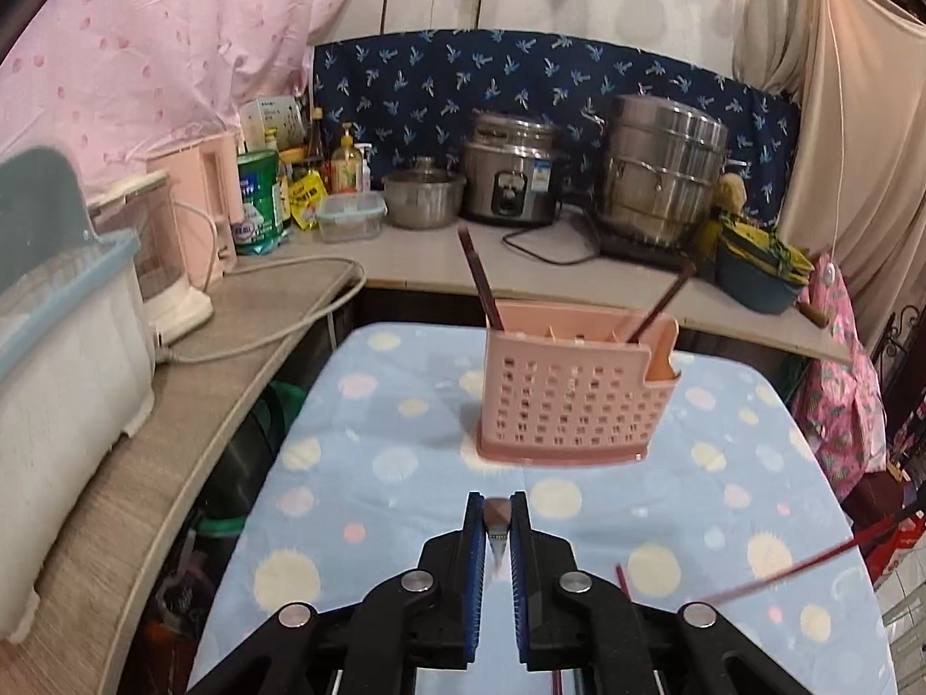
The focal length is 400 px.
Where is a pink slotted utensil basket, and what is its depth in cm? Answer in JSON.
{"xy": [569, 397], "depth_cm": 35.1}
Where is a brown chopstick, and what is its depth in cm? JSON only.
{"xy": [486, 297], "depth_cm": 28.7}
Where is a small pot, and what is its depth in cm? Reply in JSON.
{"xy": [424, 197], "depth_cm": 75.6}
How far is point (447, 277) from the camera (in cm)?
63.3
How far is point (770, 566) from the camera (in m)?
0.31
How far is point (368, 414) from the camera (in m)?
0.43
